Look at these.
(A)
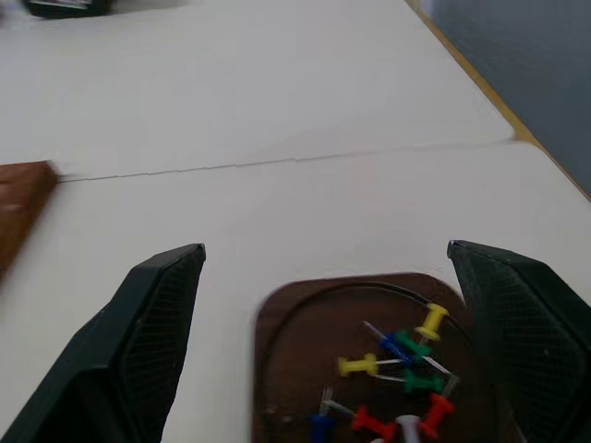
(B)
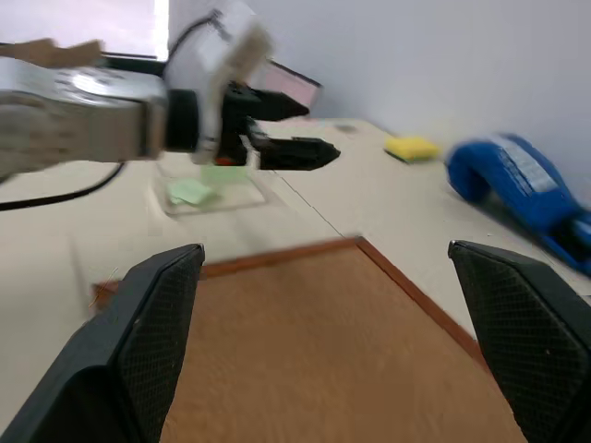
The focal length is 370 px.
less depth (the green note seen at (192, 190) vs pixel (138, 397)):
pixel (138, 397)
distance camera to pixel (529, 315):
69 mm
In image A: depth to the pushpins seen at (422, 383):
142 mm
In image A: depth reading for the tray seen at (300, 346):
157 mm
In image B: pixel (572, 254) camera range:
454 mm
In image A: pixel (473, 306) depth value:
91 mm
